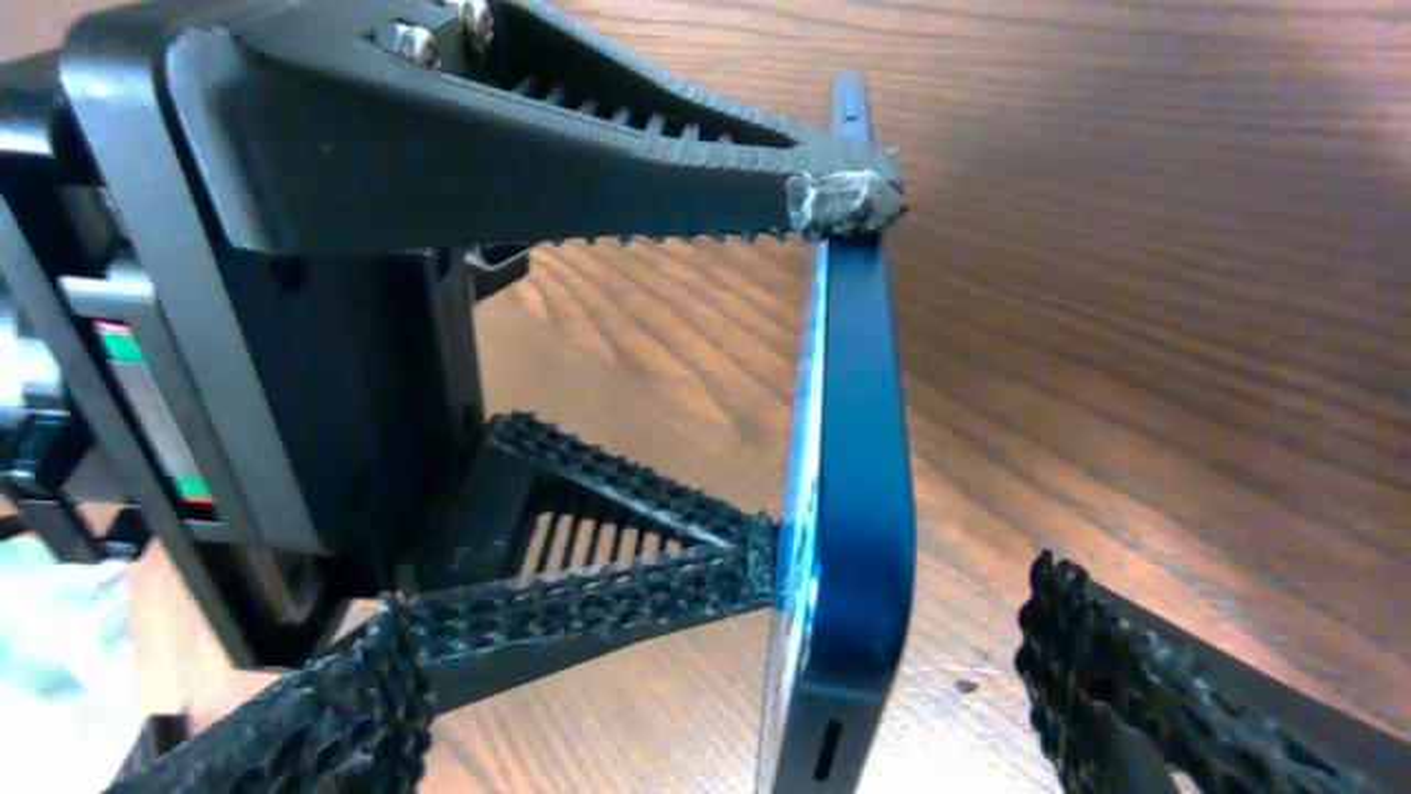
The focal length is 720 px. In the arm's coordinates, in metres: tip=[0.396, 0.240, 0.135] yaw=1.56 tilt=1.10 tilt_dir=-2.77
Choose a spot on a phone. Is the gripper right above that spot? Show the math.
Phone: pixel (845, 572)
Spot straight below the gripper: (1001, 742)
Gap right in the picture ≈ 0.038 m, after correcting for the viewing angle (in raw pixels, the point is left of the landing spot)
Gap up in the picture ≈ -0.004 m
Picture right, in the arm's axes = (cos(yaw), sin(yaw)) = (cos(1.56), sin(1.56)) = (0.011, 1.000)
Picture up, in the arm's axes = (-sin(yaw), cos(yaw)) = (-1.000, 0.011)
Move = gap right × picture right + gap up × picture up = 0.038 × (0.011, 1.000) + (-0.004) × (-1.000, 0.011) = (0.004, 0.038) m
Target = tip + move = (0.396, 0.240) + (0.004, 0.038) = (0.400, 0.278) m
Distance to move = √(0.004² + 0.038²) = 0.038 m
Lined up (within 0.02 m)? 0.038 ≥ 0.02, so no
